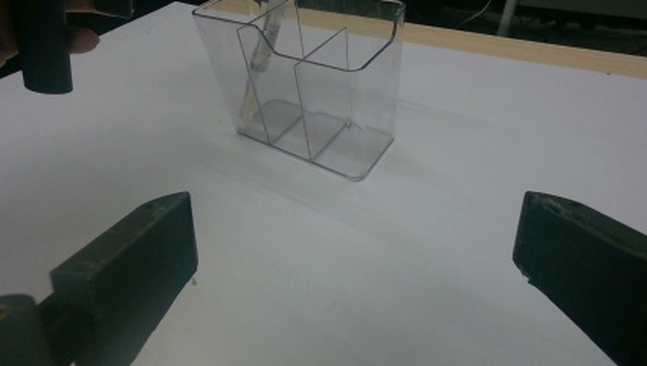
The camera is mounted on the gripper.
[request] The spot at 550,272 or the spot at 423,35, which one's closer?
[reply] the spot at 550,272
[request] Camera-to-spot at 232,48 range (cm)?
[reply] 21.6 cm
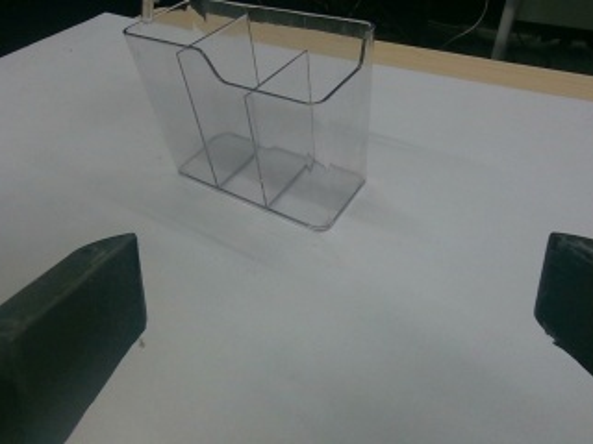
[request] The spot at 427,404 or the spot at 26,308, which one's closer?
[reply] the spot at 26,308
[request] Camera-to-spot at 67,102 range (cm)?
[reply] 39.0 cm
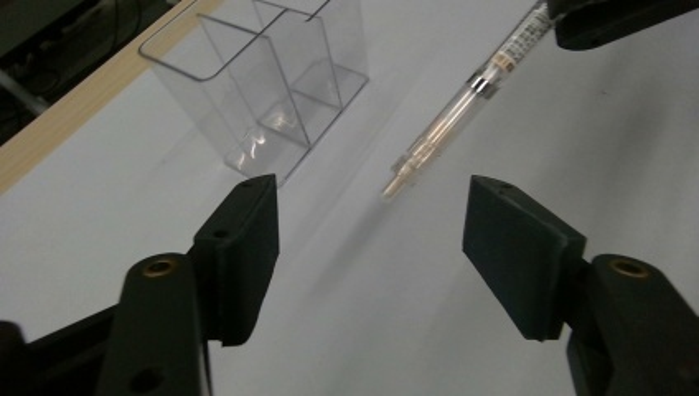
[request] The spot at 274,299 or the spot at 10,261, which one's closer?
[reply] the spot at 274,299
[request] Camera-to-spot at 660,167 range (cm)?
[reply] 21.7 cm
